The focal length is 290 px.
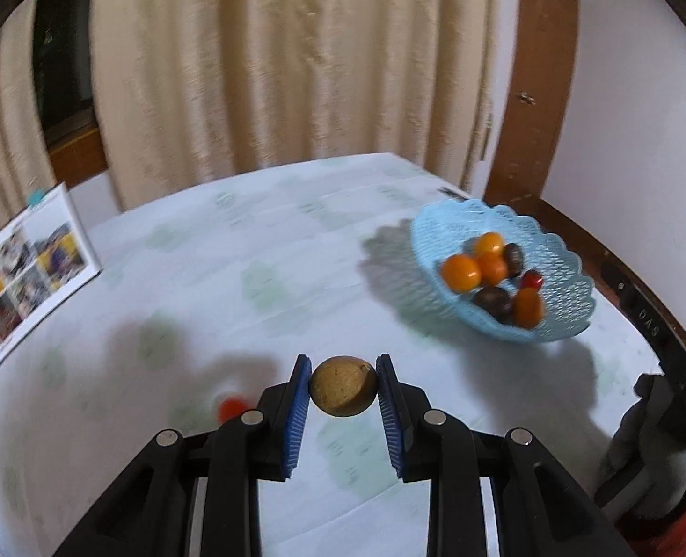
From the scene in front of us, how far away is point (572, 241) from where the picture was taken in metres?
1.815

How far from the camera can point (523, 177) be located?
1.631 m

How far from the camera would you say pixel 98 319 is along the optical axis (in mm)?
238

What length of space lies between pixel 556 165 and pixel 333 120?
2072 millimetres

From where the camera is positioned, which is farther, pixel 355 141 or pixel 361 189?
pixel 355 141

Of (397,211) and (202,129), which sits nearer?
(397,211)

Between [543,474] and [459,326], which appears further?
[459,326]

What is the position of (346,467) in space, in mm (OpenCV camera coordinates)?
(2, 126, 162)

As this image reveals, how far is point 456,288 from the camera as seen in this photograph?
270mm

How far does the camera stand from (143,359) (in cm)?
21.1

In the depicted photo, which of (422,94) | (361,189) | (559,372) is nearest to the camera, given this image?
(559,372)

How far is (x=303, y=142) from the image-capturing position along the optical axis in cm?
67.9

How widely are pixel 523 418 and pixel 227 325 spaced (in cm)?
27.2

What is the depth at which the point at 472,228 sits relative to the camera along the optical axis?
333 millimetres

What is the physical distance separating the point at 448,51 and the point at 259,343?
0.984m

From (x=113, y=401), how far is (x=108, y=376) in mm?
28

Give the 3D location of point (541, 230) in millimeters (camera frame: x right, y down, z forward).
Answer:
(254, -64, 302)

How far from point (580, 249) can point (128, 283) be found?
2.686m

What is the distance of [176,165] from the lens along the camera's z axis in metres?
0.544

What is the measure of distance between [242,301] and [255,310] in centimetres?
1.9

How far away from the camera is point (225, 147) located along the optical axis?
640 mm

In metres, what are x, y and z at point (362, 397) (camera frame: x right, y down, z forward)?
(0.007, 0.045, 0.103)

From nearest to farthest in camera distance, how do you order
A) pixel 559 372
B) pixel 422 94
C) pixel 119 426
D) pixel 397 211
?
pixel 119 426, pixel 559 372, pixel 397 211, pixel 422 94
